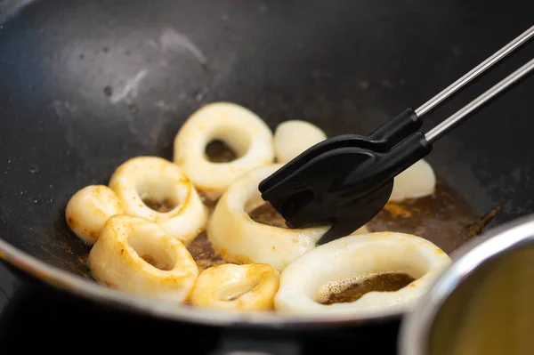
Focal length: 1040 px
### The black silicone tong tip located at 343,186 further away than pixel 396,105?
no

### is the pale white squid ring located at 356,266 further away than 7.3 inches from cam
yes

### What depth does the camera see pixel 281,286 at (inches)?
approx. 16.8 inches

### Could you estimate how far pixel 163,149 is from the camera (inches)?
approx. 21.0 inches

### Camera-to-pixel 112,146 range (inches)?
approx. 20.4 inches

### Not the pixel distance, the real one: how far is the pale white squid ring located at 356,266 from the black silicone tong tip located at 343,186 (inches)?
approx. 1.4 inches

